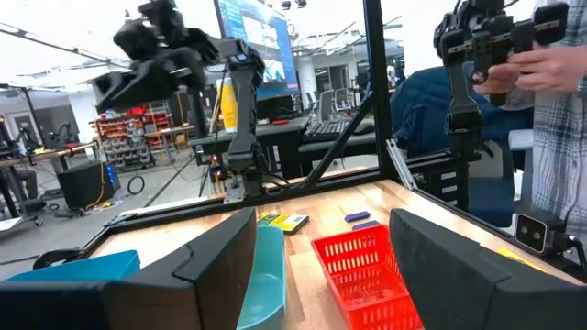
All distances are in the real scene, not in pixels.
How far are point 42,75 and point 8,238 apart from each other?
83.62 inches

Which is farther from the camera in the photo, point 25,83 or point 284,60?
point 25,83

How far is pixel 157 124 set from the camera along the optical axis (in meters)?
4.147

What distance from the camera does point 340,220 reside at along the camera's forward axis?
1.858 feet

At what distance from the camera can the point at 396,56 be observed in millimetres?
3435

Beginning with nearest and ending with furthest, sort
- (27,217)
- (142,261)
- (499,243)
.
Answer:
(499,243), (142,261), (27,217)

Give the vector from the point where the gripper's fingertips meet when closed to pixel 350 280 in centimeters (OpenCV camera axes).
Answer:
(6.2, 12.9, 28.1)

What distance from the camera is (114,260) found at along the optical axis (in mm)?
421

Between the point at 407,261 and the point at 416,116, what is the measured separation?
1.288 meters

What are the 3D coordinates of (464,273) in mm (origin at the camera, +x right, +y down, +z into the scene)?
(38, 24, 66)

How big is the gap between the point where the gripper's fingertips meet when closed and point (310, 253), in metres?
0.385

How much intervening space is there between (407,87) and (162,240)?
115.8cm

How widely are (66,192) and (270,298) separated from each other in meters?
3.778

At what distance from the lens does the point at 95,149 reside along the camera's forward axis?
3.822 meters

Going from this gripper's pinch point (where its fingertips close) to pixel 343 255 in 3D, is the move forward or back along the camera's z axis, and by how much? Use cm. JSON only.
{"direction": "forward", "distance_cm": 29.4}

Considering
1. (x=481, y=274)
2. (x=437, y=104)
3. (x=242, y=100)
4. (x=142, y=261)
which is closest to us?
(x=481, y=274)

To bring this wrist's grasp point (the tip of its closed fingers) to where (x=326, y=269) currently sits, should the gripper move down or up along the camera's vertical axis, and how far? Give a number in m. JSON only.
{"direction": "down", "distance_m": 0.106}

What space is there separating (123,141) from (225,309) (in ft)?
15.178

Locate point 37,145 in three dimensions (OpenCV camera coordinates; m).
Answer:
(-3.112, -0.273, 3.527)

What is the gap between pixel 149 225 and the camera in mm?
702

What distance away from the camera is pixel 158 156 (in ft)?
14.147

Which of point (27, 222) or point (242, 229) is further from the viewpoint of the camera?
point (27, 222)

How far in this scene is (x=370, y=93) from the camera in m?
0.703

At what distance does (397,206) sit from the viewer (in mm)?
583

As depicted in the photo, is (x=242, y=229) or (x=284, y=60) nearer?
(x=242, y=229)

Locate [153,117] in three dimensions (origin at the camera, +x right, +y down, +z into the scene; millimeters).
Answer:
(-1987, -701, 4121)

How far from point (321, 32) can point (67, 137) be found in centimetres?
355.2
